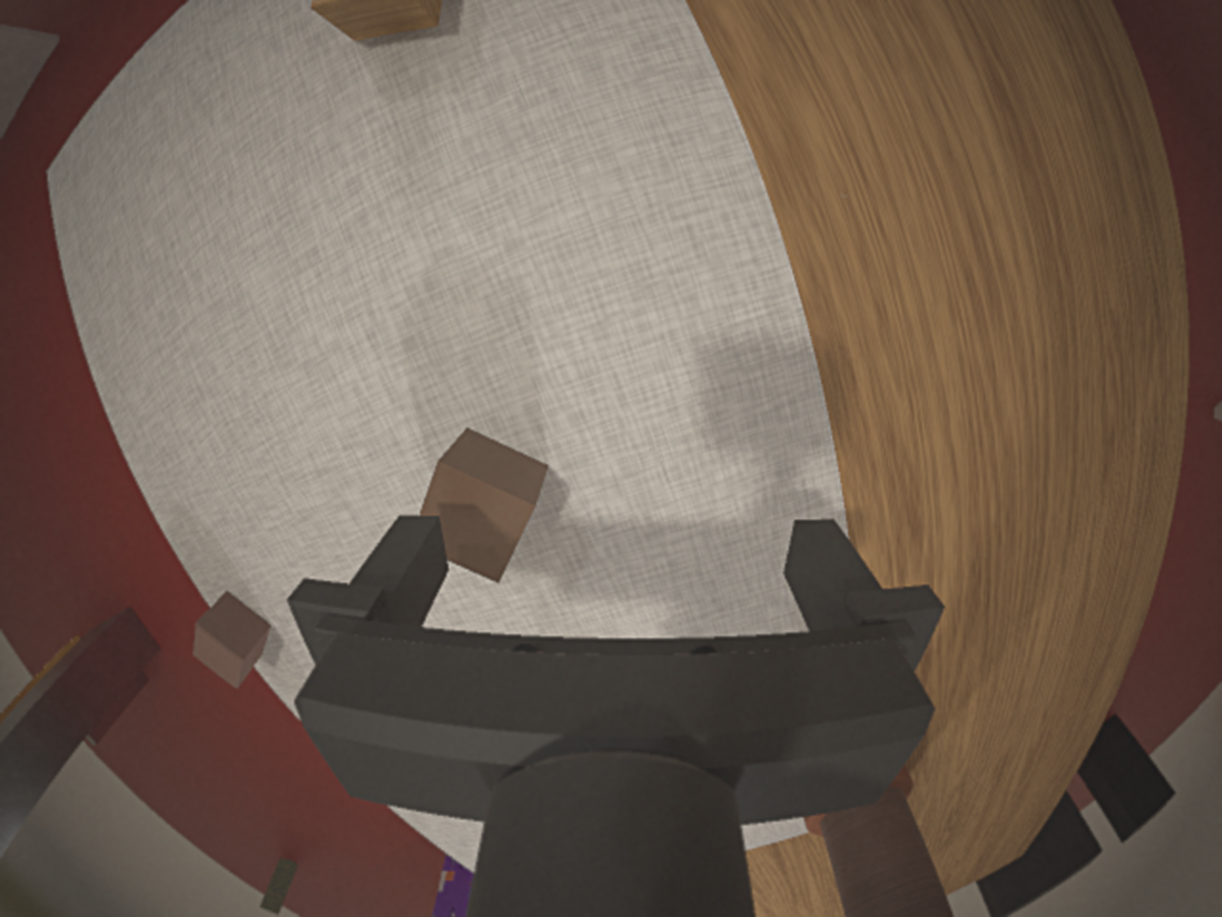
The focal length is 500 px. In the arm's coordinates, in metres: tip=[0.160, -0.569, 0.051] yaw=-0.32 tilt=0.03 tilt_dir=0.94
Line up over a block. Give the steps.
Block: at (484, 501)
Where the gripper would land: (615, 473)
Gap right in the image: about -0.045 m
Gap up in the image: about 0.005 m (as if seen from straight overhead; perspective puts the point's pixel below the landing spot)
Image right, in the arm's axes = (cos(yaw), sin(yaw)) = (cos(-0.32), sin(-0.32)) = (0.949, -0.315)
Image up, in the arm's axes = (-sin(yaw), cos(yaw)) = (0.315, 0.949)
Move = gap right * image right + gap up * image up = -0.045 * (0.949, -0.315) + 0.005 * (0.315, 0.949) = (-0.041, 0.019) m
Target = tip + move = (0.160, -0.569) + (-0.041, 0.019) = (0.119, -0.550) m
Distance to move = sqrt((-0.041)^2 + 0.019^2) = 0.045 m
Lined up before moving (within 0.02 m)? 0.045 >= 0.02, so no
